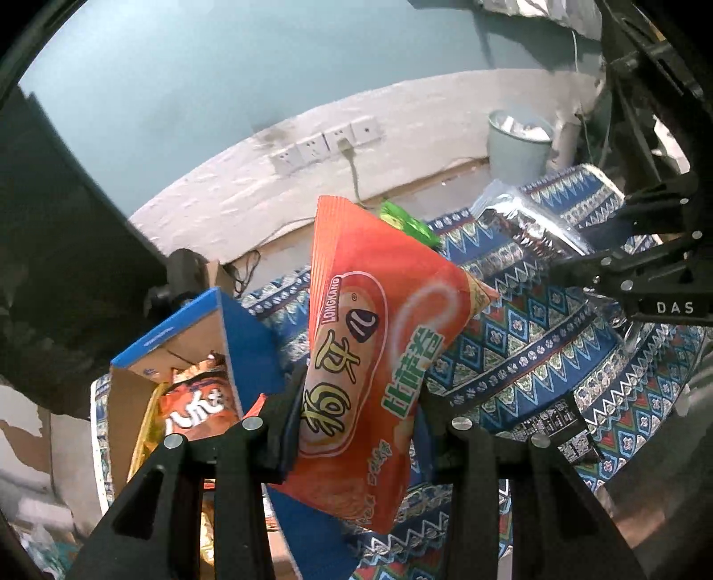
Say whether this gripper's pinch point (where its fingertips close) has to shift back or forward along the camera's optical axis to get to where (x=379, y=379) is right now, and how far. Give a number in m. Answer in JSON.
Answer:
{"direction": "back", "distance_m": 0.032}

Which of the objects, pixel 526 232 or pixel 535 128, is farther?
pixel 535 128

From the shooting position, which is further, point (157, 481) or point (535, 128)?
point (535, 128)

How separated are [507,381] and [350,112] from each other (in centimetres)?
76.8

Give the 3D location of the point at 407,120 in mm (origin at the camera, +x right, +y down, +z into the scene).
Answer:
(168, -569, 721)

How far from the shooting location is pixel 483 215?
0.522 feet

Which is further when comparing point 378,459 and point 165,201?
point 165,201

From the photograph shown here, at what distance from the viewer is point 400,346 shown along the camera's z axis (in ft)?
0.329

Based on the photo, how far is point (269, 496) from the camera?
143 millimetres

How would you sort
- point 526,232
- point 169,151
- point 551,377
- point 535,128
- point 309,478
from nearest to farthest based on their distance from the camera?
point 309,478
point 526,232
point 551,377
point 169,151
point 535,128

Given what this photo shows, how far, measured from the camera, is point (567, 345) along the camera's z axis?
0.825 feet

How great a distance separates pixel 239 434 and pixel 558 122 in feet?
4.127

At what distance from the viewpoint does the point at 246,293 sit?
90.0 centimetres

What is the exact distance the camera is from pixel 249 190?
2.476 feet

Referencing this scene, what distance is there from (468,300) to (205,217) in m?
0.887

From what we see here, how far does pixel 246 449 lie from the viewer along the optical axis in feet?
0.210

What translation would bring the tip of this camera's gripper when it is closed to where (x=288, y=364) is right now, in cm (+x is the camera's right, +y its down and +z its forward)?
(-7.9, 4.1, 18.1)

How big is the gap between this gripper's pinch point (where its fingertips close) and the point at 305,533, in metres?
0.146

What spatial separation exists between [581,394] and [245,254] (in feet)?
3.360

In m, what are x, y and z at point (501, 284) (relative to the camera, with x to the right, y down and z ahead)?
(0.184, -0.020, 0.309)

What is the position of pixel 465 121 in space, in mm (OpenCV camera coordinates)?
(391, -632, 760)

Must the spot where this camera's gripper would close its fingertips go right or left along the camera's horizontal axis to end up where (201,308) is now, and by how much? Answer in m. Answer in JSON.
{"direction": "left", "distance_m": 0.165}

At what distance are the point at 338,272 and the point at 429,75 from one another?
33.97 inches

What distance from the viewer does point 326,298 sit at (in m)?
0.105

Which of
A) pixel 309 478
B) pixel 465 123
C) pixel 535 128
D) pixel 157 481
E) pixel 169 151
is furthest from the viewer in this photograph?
pixel 465 123

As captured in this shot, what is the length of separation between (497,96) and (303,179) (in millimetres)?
779

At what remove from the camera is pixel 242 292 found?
0.904 meters
